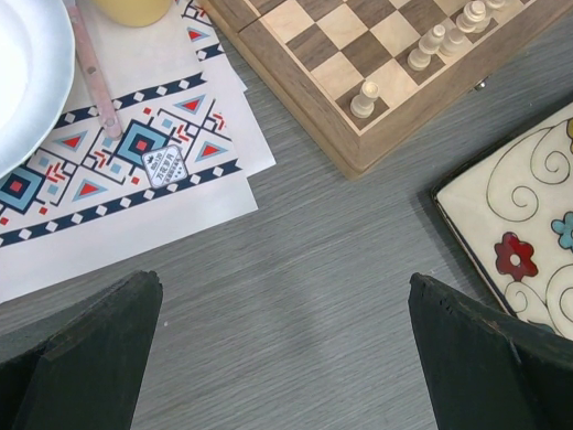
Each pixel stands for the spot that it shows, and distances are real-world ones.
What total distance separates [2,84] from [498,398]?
0.374 meters

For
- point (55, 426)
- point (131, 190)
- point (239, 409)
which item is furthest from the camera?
point (131, 190)

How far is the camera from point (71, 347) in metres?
0.088

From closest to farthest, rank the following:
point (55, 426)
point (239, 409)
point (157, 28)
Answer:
point (55, 426) → point (239, 409) → point (157, 28)

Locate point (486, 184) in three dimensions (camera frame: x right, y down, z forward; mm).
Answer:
(155, -23, 332)

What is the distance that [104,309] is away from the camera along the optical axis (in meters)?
0.106

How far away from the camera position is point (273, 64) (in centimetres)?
33.1

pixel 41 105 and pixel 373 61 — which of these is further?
pixel 373 61

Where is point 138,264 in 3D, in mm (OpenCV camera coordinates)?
(-109, 36, 317)

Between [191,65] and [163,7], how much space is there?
0.049 metres

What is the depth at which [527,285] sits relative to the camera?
320 millimetres

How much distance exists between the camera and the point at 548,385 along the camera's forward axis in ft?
0.228

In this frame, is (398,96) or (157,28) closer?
(398,96)

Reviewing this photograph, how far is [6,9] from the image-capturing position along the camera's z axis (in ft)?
1.058

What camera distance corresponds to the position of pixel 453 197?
1.062 feet

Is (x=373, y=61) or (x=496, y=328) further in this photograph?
(x=373, y=61)

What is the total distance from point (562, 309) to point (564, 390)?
0.307m

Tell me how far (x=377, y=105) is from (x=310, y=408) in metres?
0.229

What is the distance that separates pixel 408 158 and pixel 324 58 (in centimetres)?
10.2

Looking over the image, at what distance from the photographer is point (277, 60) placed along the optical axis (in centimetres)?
33.2

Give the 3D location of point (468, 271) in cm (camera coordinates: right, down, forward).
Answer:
(14.2, 4.4, 33.3)

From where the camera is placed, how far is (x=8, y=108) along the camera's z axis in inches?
12.56

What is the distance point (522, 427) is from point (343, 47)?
0.310 m
